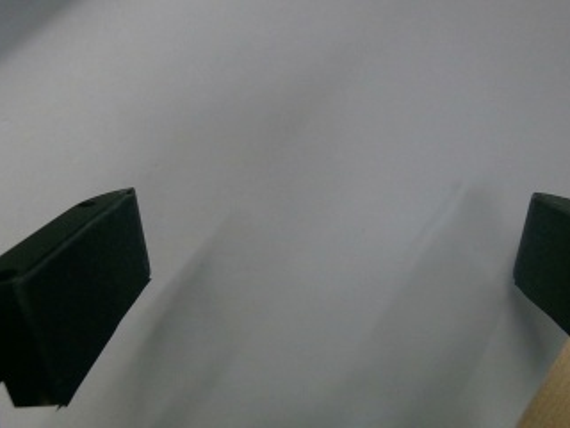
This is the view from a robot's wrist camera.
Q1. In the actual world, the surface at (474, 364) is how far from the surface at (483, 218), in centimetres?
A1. 4.1

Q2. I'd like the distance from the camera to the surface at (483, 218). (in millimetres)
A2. 110

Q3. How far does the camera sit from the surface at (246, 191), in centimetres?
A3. 12.2

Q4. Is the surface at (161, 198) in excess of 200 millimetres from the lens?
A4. nope

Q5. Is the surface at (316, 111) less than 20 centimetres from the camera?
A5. yep

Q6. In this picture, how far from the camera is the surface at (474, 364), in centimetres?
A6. 9.6

